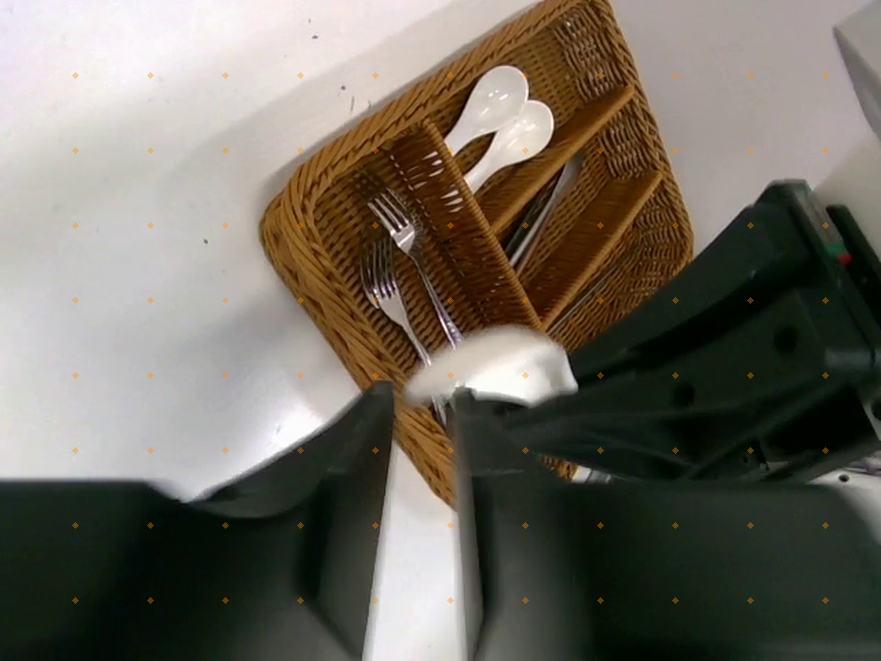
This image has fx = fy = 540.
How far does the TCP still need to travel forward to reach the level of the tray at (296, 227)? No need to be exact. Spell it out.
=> thirteen centimetres
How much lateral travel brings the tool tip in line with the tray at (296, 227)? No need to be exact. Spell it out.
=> seven centimetres left
